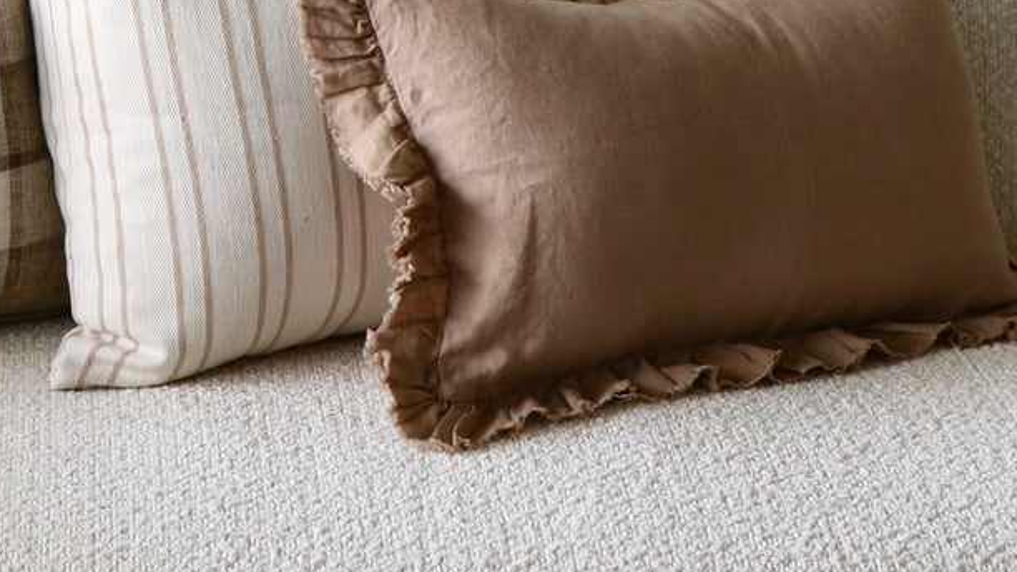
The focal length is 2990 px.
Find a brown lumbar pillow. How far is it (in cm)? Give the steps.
Position in the image: (665, 163)
Endpoints: (338, 140), (986, 182)
Size in the image = √((986 - 338)² + (182 - 140)²) = 649 px
Real size ≈ 50.6 cm
Depth = focal length × real size / size in the image = 2990 × 50.6 / 649 = 233.1 cm
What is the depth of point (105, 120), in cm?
237.1
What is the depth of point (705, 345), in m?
2.366
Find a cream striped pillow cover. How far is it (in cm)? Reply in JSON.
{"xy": [203, 73], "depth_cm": 235.1}
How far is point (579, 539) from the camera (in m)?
2.128
